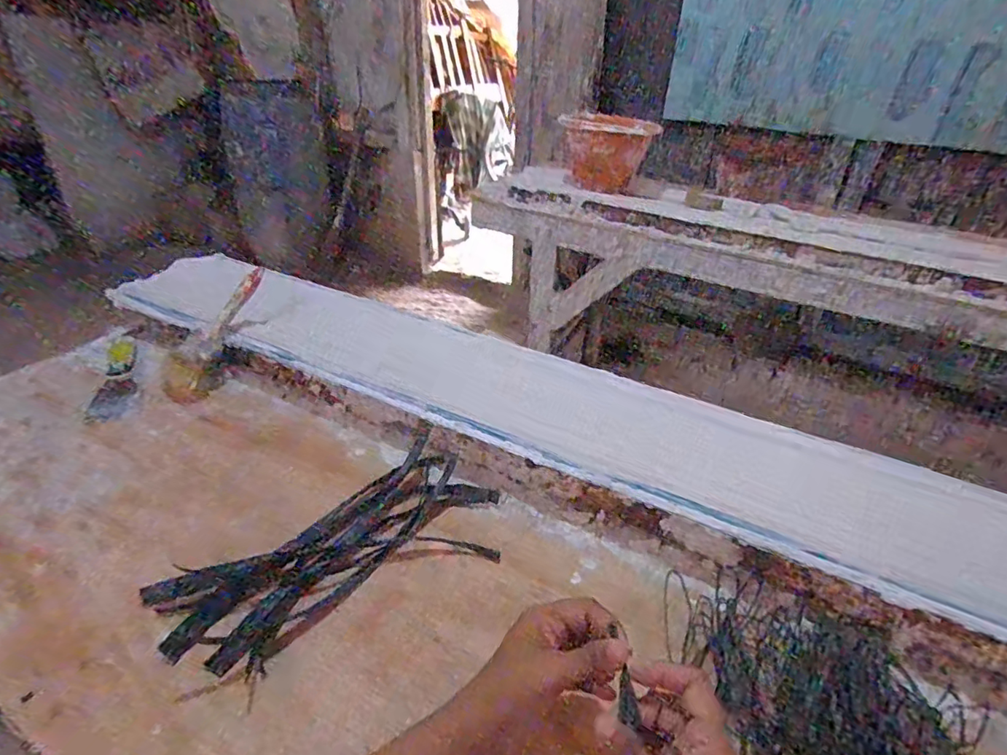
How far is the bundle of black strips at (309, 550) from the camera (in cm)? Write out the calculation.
Edges: (167, 662), (475, 486)
True span ≈ 32.3 cm
Span in the image = sqrt((475 - 167)^2 + (662 - 486)^2) = 355 px
Focal length ≈ 540 px
Distance from the camera = focal length * true span / span in the image = 540 * 32.3 / 355 = 49.1 cm
